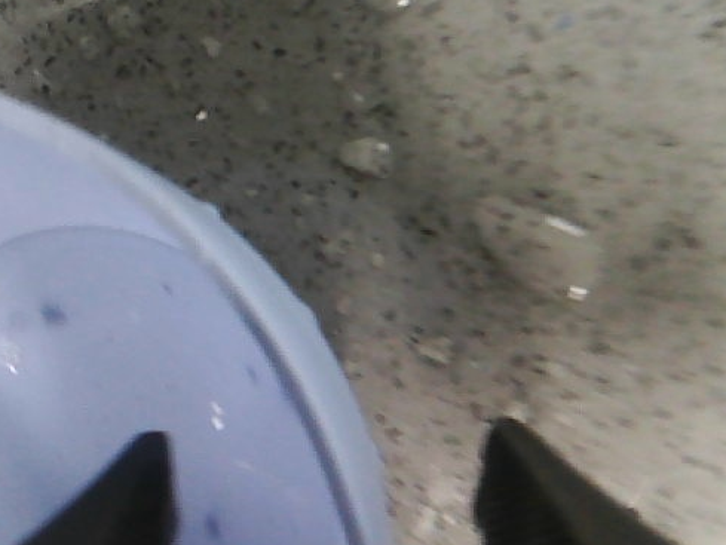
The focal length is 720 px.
Is pixel (590, 507) further back in the scene than pixel (533, 88)?
A) Yes B) No
B)
What's the 3D distance pixel (590, 507) to pixel (382, 302)?
A) 133 millimeters B) 75 millimeters C) 234 millimeters D) 413 millimeters
B)
is pixel (80, 159) further away than 300 millimeters from cam
A) No B) Yes
A)
